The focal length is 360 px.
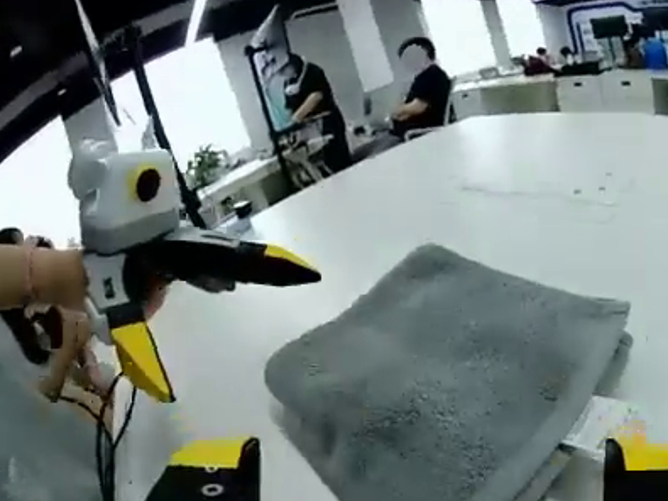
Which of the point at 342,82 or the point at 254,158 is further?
the point at 342,82

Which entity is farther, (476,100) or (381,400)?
(476,100)

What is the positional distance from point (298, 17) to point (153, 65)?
6.519ft

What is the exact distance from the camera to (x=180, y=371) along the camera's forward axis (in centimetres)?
35.8

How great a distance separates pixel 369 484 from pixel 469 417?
61mm

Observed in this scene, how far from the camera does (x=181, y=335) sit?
1.431ft

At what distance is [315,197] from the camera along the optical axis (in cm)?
80.6

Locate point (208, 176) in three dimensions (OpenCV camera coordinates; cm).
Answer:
(-113.2, -65.1, 299.6)

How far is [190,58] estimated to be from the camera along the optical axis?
3.843 metres

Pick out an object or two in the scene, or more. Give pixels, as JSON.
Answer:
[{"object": "small white tag", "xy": [601, 425]}]

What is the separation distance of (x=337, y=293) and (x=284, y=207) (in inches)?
19.90

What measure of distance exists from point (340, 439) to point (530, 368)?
11.0cm

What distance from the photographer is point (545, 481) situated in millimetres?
110

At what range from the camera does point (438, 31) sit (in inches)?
178.50

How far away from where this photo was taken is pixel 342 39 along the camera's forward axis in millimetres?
4357

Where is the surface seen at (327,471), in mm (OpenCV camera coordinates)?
(-10, 123, 176)

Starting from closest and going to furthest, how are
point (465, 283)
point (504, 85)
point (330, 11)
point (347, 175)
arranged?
1. point (465, 283)
2. point (347, 175)
3. point (504, 85)
4. point (330, 11)

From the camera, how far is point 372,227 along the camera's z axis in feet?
1.617
